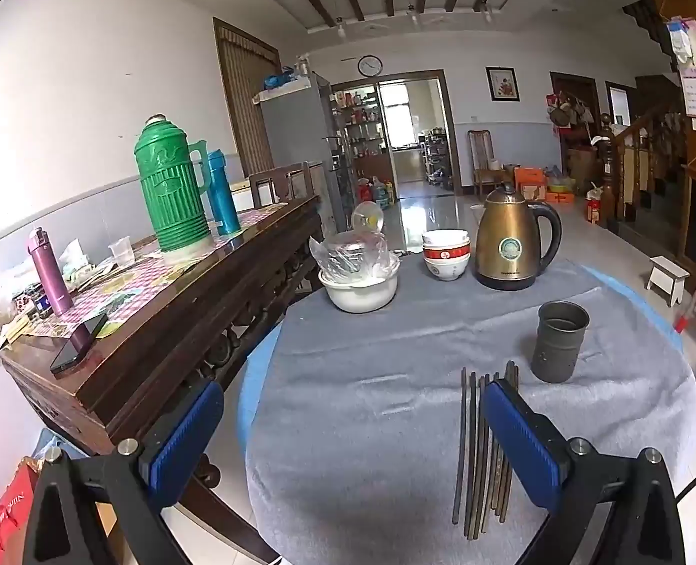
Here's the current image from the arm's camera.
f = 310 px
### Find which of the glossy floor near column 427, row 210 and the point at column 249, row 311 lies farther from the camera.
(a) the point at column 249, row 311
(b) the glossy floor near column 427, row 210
(b)

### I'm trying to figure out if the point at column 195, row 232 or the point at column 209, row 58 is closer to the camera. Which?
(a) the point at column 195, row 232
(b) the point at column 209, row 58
(a)

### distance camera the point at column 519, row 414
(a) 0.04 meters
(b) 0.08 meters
(b)

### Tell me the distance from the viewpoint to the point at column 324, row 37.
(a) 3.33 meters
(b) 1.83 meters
(a)

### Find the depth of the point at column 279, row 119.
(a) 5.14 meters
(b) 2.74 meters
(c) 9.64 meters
(b)

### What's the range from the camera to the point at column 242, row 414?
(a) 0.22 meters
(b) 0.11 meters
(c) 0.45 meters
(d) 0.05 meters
(c)

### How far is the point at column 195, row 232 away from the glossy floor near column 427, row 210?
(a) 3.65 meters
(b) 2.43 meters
(a)

